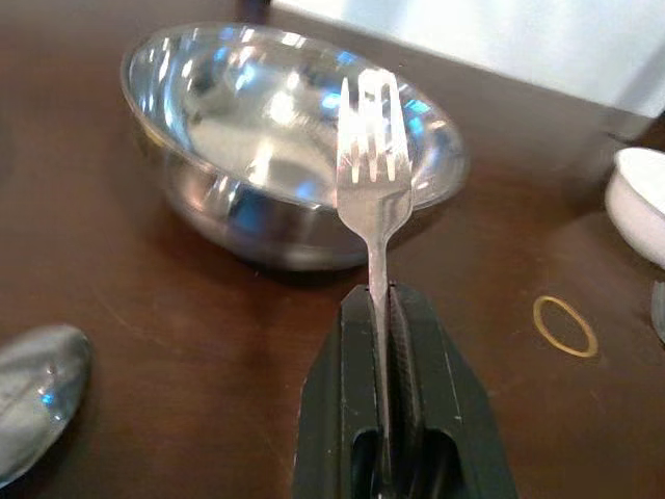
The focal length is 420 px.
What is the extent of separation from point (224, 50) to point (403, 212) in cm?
17.2

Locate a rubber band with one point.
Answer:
(566, 325)

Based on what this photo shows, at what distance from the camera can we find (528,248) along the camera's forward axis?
0.297 meters

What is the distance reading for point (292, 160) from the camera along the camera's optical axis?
0.242 metres

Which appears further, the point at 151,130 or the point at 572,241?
the point at 572,241

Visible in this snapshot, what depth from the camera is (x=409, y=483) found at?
0.228 ft

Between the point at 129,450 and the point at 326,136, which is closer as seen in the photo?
the point at 129,450

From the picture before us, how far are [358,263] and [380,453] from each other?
135 mm

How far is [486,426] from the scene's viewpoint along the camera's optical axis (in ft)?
0.216

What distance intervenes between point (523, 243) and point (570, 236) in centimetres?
5.8

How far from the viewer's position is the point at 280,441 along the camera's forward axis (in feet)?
0.492

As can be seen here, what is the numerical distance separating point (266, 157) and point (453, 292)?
13.1 centimetres

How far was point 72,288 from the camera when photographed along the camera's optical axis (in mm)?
169

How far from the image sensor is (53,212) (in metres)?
0.195

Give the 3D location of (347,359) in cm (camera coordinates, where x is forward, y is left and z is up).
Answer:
(7.5, -0.3, -2.1)

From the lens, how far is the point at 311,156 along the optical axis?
0.243 meters

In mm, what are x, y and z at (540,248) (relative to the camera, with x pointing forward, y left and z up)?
(302, -150, -3)
